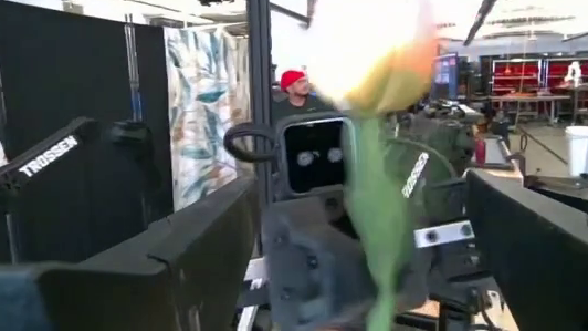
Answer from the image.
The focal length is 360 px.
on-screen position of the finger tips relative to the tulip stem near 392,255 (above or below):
above
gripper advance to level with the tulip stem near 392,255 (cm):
2.2
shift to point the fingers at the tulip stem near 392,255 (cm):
1.8 to the right and 4.4 down
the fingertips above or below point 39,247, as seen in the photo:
above
